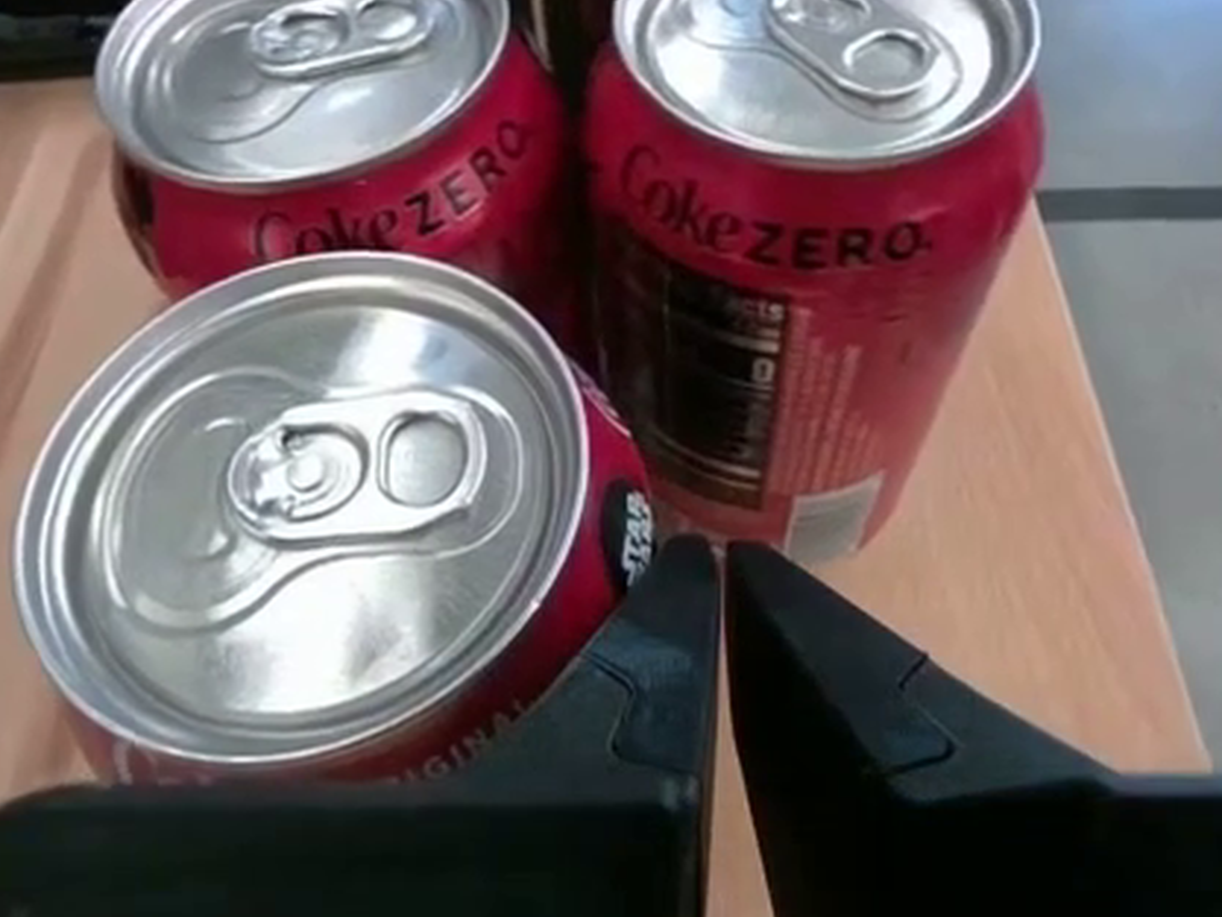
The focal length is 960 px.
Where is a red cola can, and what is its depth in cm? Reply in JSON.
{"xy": [816, 127], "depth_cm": 11.3}
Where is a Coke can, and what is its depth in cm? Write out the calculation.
Pixel: (329, 101)
Opposite edges: (98, 85), (564, 137)
Size in the image = sqrt((564 - 98)^2 + (137 - 85)^2) = 469 px
Physical size: about 6.0 cm
Depth = focal length * physical size / size in the image = 960 * 6.0 / 469 = 12.3 cm
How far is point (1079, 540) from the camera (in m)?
0.213
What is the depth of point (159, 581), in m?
0.098
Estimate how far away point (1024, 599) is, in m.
0.206
